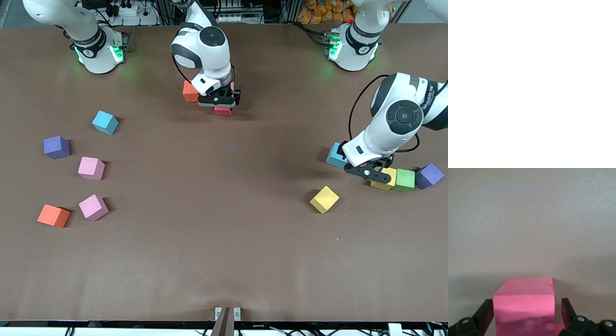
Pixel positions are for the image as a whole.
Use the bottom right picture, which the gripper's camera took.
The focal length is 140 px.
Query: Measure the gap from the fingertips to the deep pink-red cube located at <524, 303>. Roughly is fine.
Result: 4cm
